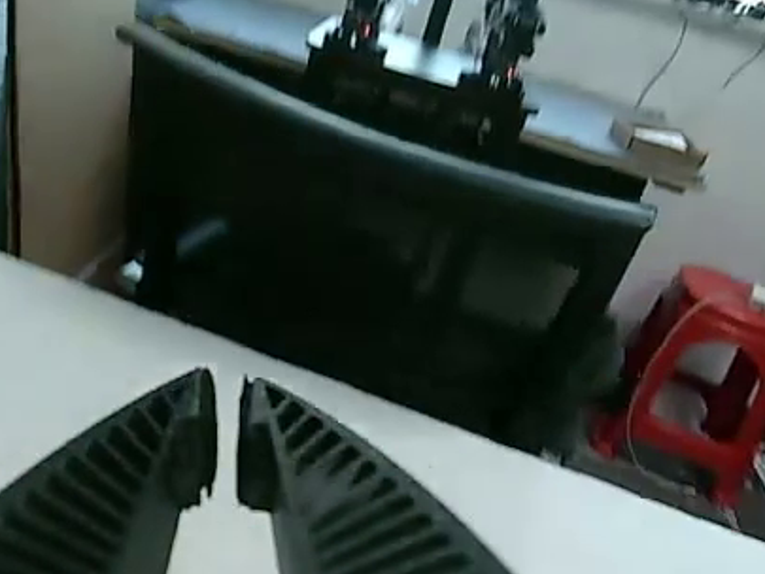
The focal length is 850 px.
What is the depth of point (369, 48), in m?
1.319
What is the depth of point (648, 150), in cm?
164.2
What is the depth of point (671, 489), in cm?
196.8
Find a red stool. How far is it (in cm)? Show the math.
Pixel: (707, 308)
Edges: (670, 452), (740, 281)
Size in the image = √((740 − 670)² + (452 − 281)²) = 185 px
True size ≈ 43.0 cm
Depth = focal length × true size ÷ size in the image = 850 × 43.0 ÷ 185 = 197.6 cm
